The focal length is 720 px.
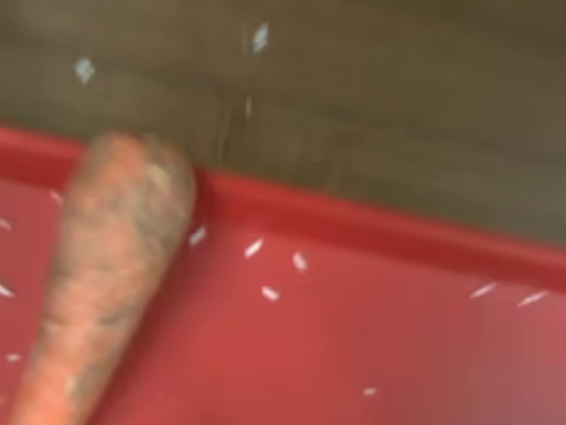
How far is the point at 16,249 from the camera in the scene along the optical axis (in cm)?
22.4

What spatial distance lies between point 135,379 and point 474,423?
0.126m

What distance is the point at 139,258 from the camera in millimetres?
197

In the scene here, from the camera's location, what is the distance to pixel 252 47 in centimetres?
25.4

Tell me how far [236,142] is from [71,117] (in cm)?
5.7

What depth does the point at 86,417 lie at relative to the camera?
0.210m

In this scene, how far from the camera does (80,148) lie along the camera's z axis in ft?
0.722

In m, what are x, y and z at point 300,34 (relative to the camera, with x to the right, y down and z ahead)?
(0.006, -0.063, 0.260)

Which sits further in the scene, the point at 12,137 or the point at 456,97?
the point at 456,97

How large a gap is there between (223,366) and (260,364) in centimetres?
1.3

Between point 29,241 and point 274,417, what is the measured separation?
10.2 centimetres

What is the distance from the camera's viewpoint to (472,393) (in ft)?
0.878

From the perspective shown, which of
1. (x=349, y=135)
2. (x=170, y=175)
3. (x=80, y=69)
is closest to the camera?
(x=170, y=175)

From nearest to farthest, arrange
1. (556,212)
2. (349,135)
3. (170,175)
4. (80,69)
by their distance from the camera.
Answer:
(170,175), (80,69), (349,135), (556,212)

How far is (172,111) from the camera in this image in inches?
9.64

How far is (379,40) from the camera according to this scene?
0.268m

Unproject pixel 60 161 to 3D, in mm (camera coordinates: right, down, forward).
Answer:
(-70, -16, 219)

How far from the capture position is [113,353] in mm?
206

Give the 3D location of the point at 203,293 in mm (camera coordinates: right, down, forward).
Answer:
(-27, 28, 240)

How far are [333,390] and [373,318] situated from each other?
1.15 inches

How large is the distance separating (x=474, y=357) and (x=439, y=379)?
1.6cm

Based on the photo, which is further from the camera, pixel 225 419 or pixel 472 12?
pixel 472 12
